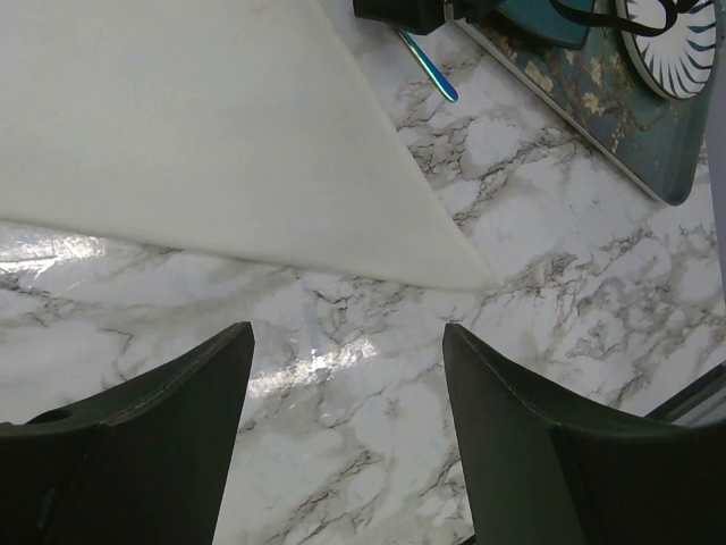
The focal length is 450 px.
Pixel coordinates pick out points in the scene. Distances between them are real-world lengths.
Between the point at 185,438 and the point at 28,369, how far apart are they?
0.199 metres

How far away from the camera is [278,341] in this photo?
301 millimetres

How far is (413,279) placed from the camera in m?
0.351

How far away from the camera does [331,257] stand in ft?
1.046

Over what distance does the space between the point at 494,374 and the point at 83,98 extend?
26.6 cm

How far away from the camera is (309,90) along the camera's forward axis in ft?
1.011

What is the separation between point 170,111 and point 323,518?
0.292 metres

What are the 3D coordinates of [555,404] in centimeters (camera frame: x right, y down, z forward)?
(3.5, 2.3, 8.1)

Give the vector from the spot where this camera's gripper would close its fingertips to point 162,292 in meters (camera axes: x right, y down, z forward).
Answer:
(-0.116, -0.010, 0.117)

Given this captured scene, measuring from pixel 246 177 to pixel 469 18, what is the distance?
0.167 metres

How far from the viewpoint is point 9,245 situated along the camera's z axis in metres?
0.230

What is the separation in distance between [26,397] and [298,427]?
159mm

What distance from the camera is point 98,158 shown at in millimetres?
249

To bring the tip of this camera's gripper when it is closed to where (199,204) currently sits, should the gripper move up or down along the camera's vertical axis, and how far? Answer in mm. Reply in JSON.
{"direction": "up", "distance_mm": 64}

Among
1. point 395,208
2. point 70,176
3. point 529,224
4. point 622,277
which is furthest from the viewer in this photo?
point 622,277

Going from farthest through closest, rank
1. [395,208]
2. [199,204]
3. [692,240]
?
1. [692,240]
2. [395,208]
3. [199,204]

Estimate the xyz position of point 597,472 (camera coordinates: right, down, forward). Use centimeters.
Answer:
(2.8, 2.3, 5.2)

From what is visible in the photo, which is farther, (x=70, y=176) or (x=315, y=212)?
(x=315, y=212)

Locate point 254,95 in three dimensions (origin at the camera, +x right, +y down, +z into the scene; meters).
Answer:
(-0.073, -0.119, 0.290)

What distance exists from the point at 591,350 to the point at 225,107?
1.368ft

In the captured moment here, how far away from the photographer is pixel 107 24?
0.818 feet

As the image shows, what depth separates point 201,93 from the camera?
274 millimetres

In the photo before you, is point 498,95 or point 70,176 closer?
point 70,176

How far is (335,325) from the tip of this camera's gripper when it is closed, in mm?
174

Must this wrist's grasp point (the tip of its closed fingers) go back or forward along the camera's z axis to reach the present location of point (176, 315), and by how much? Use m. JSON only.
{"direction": "forward", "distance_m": 0.121}

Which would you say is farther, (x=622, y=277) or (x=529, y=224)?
(x=622, y=277)

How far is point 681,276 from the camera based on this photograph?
55.1 centimetres
